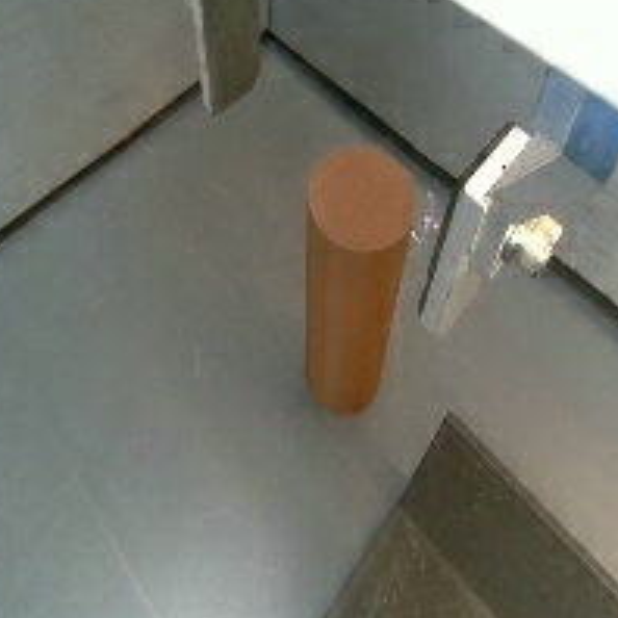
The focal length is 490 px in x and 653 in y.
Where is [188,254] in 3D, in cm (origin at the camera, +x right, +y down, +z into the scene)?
(-7.3, -2.5, 29.4)

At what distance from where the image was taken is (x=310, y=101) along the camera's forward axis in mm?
356

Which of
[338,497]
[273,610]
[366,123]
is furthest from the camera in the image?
[366,123]

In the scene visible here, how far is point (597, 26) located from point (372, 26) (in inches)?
11.65

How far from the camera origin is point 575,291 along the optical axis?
289 mm

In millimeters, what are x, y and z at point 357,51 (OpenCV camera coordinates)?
(34, -138, 344)

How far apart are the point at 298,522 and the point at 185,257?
0.136 meters

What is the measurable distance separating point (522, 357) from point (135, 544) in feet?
0.688

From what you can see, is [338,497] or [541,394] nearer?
[338,497]

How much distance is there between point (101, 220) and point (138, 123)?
0.063 metres

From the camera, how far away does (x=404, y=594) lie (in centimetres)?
21.2

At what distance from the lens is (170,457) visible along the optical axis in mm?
241

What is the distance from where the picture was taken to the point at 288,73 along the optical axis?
14.60 inches

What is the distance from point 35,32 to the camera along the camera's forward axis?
0.955ft

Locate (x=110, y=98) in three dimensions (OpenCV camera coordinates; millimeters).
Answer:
(-134, -107, 320)

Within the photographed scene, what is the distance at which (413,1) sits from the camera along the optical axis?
32.2cm

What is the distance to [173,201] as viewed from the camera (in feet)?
1.025

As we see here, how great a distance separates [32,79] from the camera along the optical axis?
29.3 cm

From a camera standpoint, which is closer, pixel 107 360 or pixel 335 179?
pixel 335 179

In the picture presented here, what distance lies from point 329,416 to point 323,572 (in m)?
0.057

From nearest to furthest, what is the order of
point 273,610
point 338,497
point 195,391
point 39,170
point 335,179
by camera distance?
point 335,179, point 273,610, point 338,497, point 195,391, point 39,170

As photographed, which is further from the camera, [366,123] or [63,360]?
[366,123]

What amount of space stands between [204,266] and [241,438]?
0.086 meters
